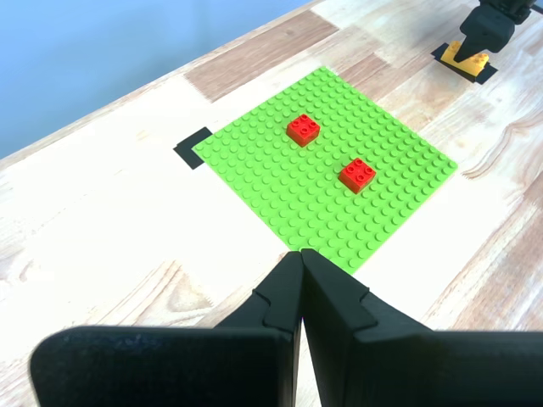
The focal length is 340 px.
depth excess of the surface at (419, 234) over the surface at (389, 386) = 34.9 cm.
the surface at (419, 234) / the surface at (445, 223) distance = 3.9 cm.
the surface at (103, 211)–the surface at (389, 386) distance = 40.3 cm.
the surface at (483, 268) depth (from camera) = 37.6 cm.
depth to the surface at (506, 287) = 36.6 cm.
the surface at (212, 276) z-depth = 35.6 cm.
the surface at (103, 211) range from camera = 38.8 cm.
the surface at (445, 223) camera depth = 40.2 cm.
